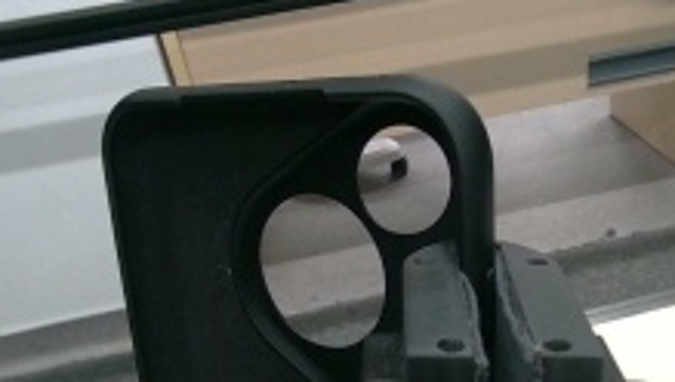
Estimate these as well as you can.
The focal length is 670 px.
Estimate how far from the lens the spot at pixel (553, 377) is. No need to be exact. ~0.07 meters
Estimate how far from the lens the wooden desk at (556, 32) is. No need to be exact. ~1.34 meters
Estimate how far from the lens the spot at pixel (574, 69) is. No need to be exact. ~1.38 meters
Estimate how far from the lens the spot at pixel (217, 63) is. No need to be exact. ~1.29 meters
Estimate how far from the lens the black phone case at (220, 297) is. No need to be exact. ~0.15 meters
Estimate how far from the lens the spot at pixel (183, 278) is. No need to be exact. ~0.16 meters
